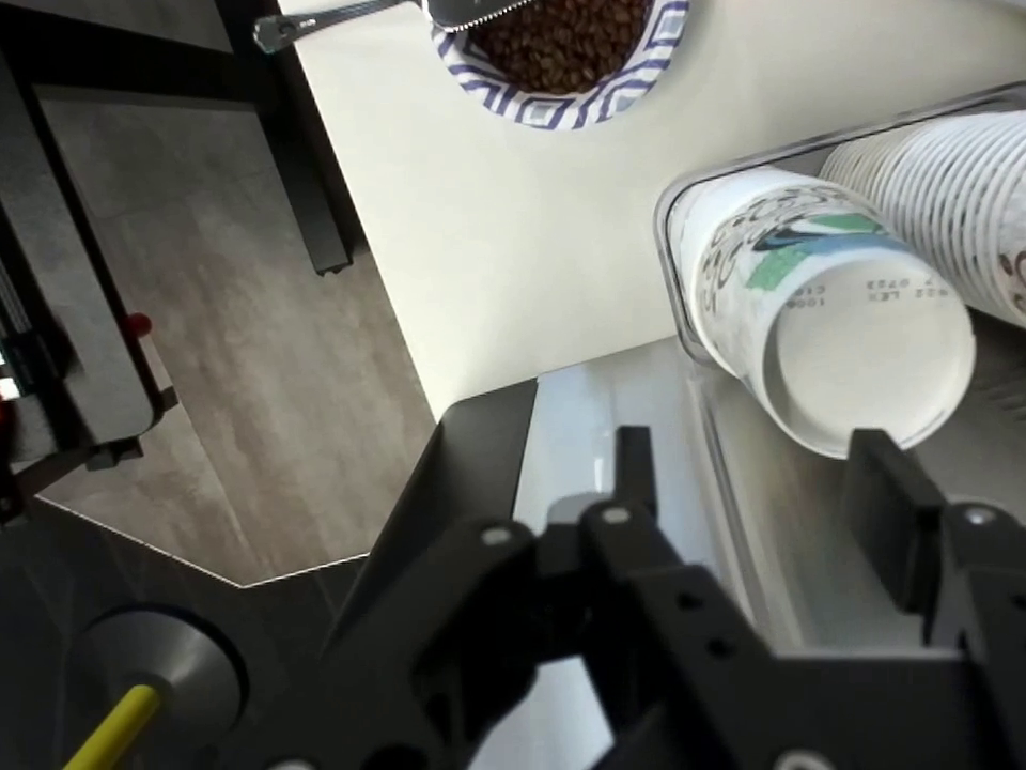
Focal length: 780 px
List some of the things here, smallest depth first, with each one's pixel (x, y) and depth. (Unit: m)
white paper cup: [795, 286]; 0.242 m
patterned bowl: [652, 55]; 0.456 m

